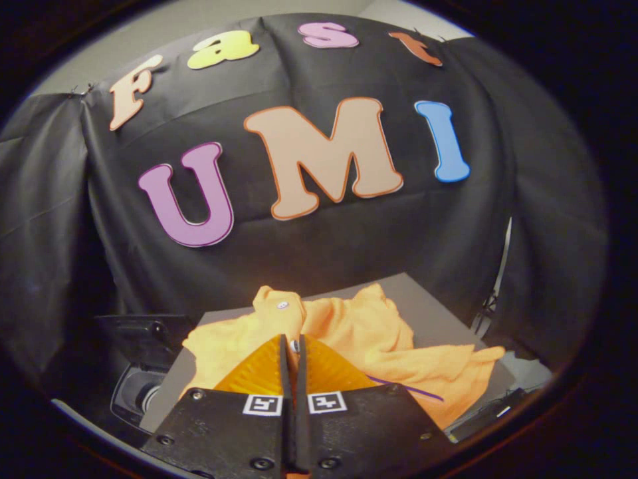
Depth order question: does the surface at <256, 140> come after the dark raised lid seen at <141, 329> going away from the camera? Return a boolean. True
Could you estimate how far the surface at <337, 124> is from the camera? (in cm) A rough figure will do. Estimated at 45 centimeters.
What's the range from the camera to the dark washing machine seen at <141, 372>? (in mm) Somewhere near 316 millimeters.
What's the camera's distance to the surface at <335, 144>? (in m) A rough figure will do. The camera is 0.46 meters from the surface at <335, 144>.
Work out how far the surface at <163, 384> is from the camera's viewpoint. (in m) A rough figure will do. I'd estimate 0.16 meters.
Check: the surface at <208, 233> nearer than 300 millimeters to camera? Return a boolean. False
